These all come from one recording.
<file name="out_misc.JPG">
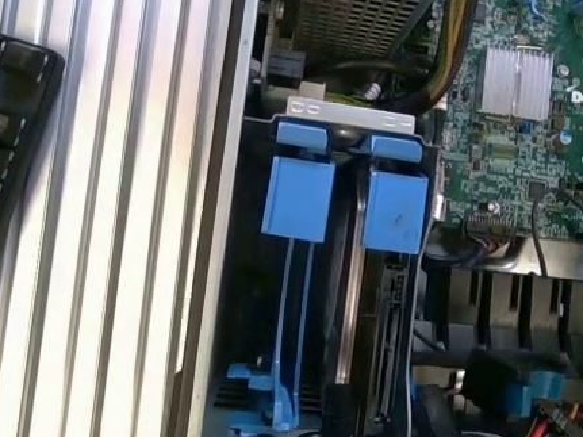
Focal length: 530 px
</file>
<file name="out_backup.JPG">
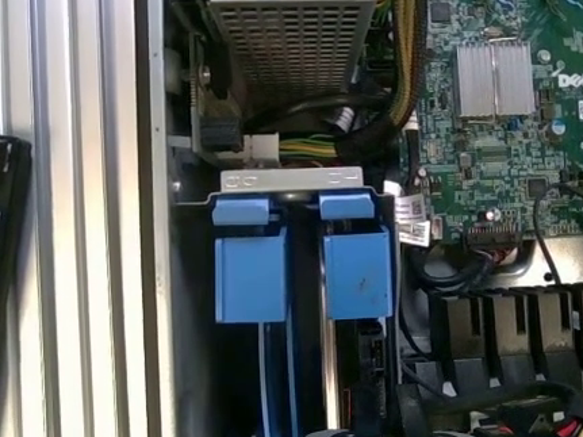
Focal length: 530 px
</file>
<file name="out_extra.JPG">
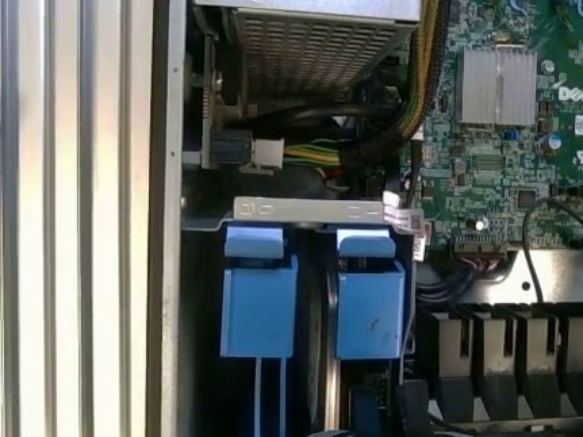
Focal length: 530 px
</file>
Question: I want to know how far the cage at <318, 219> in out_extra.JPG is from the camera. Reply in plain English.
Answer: Looks like 156 mm.

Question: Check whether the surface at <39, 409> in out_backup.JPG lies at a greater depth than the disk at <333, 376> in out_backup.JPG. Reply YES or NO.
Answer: YES

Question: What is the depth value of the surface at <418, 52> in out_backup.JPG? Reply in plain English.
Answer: I'd estimate 223 mm.

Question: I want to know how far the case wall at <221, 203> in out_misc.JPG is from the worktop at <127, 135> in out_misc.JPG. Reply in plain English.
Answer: Around 193 mm, point to point.

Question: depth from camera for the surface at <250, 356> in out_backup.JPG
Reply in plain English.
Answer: About 197 mm from the camera.

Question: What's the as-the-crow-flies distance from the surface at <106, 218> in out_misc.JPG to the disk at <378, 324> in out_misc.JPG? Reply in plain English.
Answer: Approximately 206 mm.

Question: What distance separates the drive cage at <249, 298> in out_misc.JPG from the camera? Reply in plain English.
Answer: 207 mm from the camera.

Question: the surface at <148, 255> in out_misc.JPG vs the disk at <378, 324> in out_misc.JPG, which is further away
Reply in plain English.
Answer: I think the surface at <148, 255> in out_misc.JPG.

